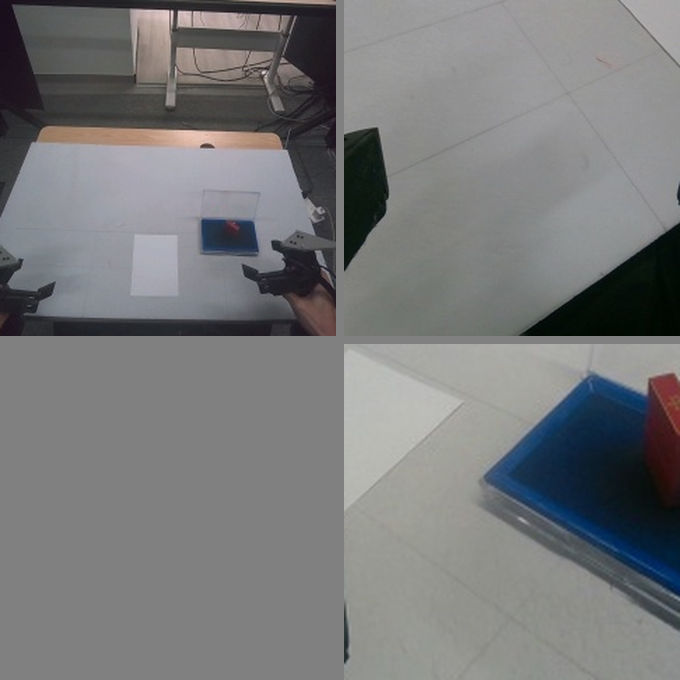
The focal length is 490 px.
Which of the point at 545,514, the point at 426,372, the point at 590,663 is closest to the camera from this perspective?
the point at 590,663

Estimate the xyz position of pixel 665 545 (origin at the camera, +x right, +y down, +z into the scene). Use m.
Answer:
(0.060, 0.013, 0.189)

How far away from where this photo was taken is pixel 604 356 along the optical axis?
25.9 centimetres

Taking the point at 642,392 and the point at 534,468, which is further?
the point at 642,392

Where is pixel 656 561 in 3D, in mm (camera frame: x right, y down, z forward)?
(56, 19, 185)

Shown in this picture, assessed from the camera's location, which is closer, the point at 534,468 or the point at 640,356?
the point at 534,468

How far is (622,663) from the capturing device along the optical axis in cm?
18.0

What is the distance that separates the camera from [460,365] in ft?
0.997

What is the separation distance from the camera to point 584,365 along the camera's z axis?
0.932ft

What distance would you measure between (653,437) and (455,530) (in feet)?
0.323

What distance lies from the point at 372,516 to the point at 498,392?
0.101 m

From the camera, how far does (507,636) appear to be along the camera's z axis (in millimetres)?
195

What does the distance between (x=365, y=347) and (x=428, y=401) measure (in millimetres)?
80

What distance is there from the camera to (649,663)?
7.03 inches

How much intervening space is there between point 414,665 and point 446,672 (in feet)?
0.045

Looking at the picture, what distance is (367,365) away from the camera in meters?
0.320

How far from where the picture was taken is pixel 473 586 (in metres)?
0.211

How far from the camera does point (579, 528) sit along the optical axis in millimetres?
200

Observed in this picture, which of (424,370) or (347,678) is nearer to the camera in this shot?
(347,678)

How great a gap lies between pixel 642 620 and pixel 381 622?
109mm

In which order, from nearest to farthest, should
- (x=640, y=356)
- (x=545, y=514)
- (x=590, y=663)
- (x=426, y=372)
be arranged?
1. (x=590, y=663)
2. (x=545, y=514)
3. (x=640, y=356)
4. (x=426, y=372)

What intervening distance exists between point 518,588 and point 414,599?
45mm

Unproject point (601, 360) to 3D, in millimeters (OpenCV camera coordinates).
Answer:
(48, -80, 260)
